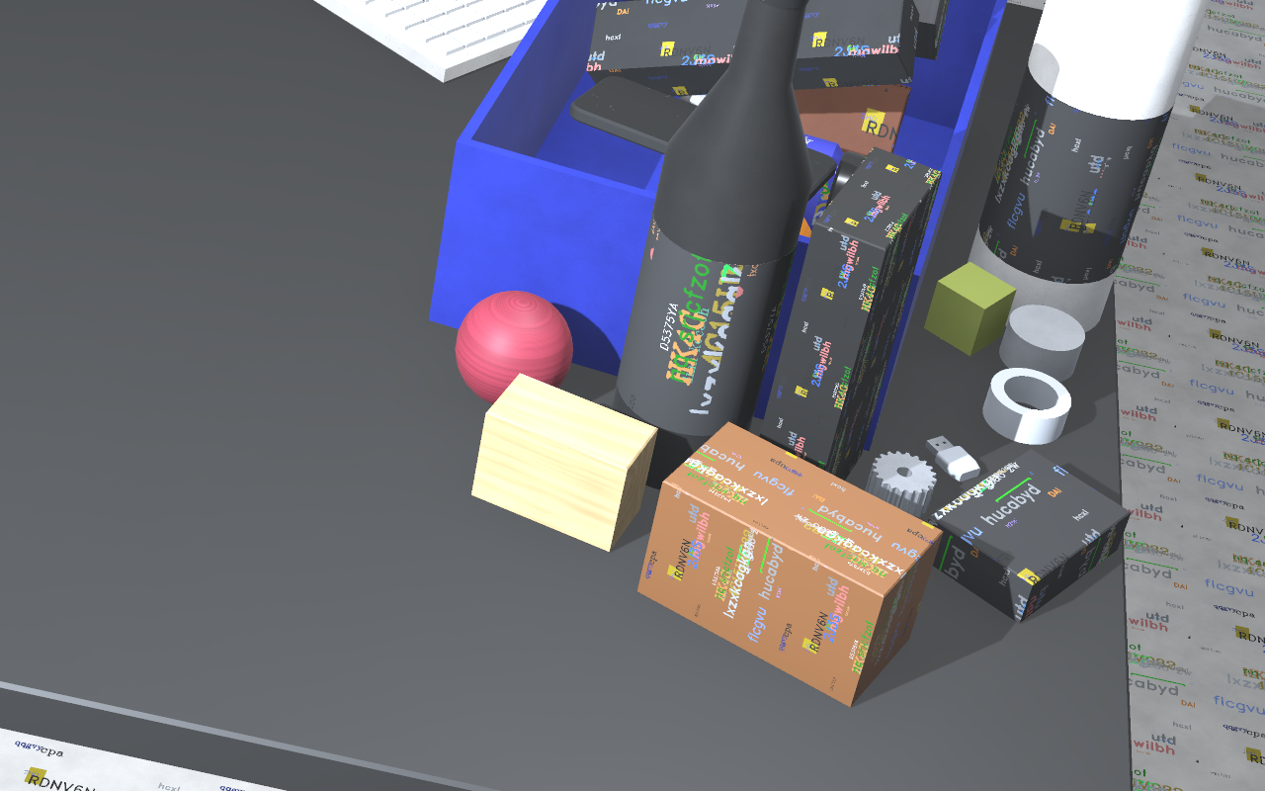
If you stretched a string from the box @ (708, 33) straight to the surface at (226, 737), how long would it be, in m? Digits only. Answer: 0.56
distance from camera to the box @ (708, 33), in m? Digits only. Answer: 1.56
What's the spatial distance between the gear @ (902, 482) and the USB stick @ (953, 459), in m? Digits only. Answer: 0.06
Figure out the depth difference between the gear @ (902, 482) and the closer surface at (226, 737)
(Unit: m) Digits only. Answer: 0.21
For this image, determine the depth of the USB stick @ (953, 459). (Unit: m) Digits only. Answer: 1.46
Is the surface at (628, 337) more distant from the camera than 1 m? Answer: Yes
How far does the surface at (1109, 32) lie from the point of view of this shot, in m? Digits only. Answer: 1.46
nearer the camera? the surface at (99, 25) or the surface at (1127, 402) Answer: surface at (99, 25)
